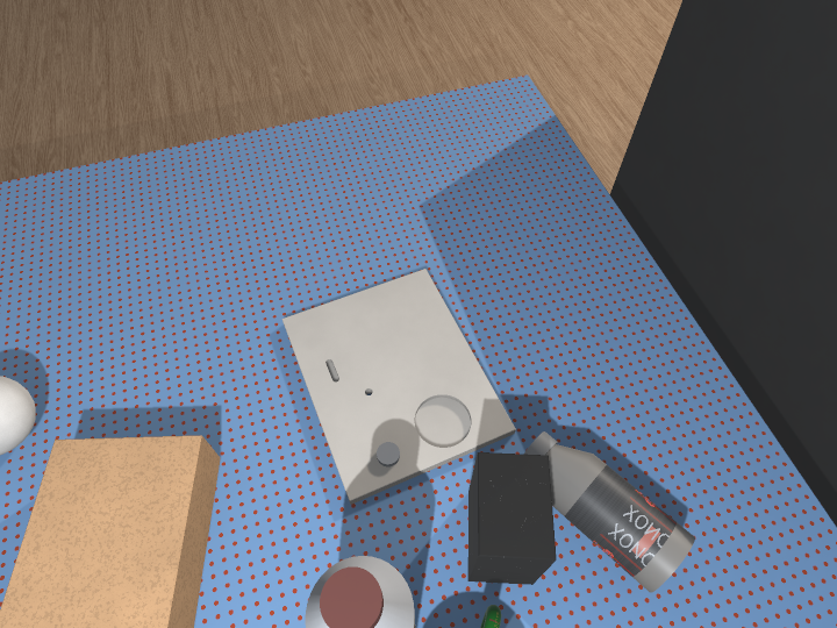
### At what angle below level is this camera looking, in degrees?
57

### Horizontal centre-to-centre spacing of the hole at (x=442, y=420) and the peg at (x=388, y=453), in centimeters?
5.5

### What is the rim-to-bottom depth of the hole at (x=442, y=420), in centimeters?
0.6

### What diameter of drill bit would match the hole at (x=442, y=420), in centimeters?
4.8

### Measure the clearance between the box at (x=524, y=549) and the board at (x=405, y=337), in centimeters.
2.9

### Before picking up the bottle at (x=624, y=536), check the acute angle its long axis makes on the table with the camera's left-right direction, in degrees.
45

